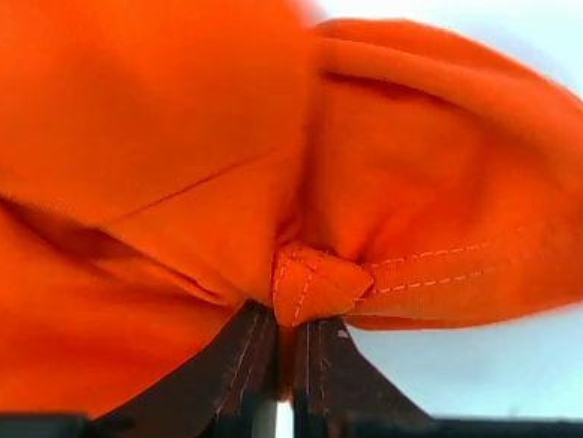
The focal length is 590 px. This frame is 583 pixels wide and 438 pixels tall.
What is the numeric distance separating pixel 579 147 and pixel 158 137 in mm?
90

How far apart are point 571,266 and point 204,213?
0.081 metres

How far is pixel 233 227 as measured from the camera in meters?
0.132

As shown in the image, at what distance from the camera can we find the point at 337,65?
0.126 meters

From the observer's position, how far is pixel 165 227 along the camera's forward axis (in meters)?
0.134

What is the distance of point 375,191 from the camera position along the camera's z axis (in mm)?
130

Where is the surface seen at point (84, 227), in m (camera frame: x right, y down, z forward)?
(-0.050, 0.002, 0.143)

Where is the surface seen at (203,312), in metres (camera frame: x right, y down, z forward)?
(-0.021, 0.023, 0.141)

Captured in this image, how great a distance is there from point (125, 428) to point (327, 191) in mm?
75

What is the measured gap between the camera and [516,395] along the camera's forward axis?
0.480ft

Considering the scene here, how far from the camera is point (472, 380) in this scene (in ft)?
0.484

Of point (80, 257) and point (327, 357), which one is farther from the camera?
point (80, 257)

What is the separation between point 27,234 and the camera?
0.468 feet

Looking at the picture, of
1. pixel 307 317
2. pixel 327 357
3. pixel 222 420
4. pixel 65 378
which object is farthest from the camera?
pixel 65 378

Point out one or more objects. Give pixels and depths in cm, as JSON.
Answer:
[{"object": "t-shirt", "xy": [137, 104], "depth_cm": 13.0}]

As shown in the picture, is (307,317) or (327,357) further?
(307,317)

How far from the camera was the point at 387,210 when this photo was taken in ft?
0.431

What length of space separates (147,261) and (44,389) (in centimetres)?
4.5
